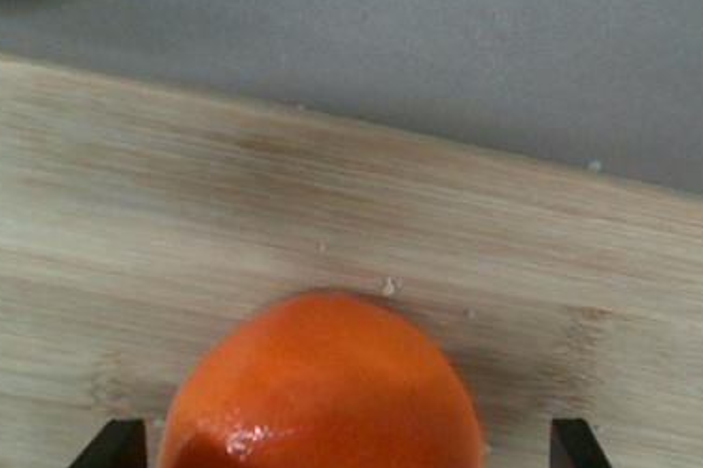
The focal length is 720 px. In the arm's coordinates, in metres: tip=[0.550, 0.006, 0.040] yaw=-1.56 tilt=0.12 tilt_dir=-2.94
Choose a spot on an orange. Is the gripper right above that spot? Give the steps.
Orange: at (320, 454)
Spot straight below the gripper: (349, 437)
Error right in the picture ≈ -0.004 m
Error up in the picture ≈ 0.009 m (measured parallel to the ground, though from here the point appears below the landing spot)
Picture right, in the arm's axes = (cos(yaw), sin(yaw)) = (cos(-1.56), sin(-1.56)) = (0.011, -1.000)
Picture up, in the arm's axes = (-sin(yaw), cos(yaw)) = (1.000, 0.011)
Move = error right × picture right + error up × picture up = -0.004 × (0.011, -1.000) + 0.009 × (1.000, 0.011) = (0.009, 0.004) m
Target = tip + move = (0.550, 0.006) + (0.009, 0.004) = (0.559, 0.010) m
Distance to move = √(0.009² + 0.004²) = 0.010 m
Lined up (within 0.02 m)? 0.010 < 0.02, so yes
